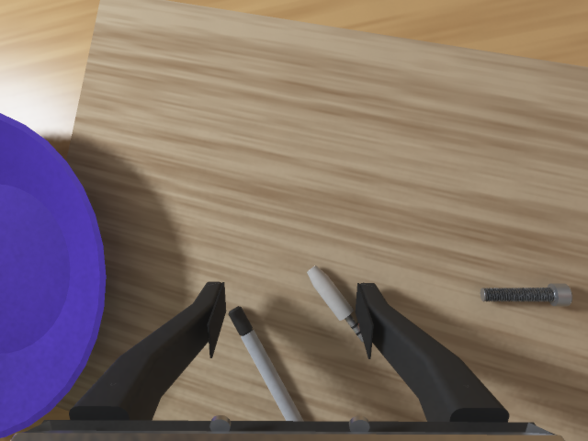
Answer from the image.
Q1. Could you estimate how far the pen at (265, 365) is from the camera (cm)? Answer in JSON.
A1. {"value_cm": 17.2}

Q2. I want to know how far the plug at (333, 298) is from the pen at (265, 365). Answer in cm. Answer in JSON.
A2. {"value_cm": 4.6}

Q3. Tell me the distance from the camera to the plug at (333, 298). Answer in cm. Answer in JSON.
A3. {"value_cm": 16.5}

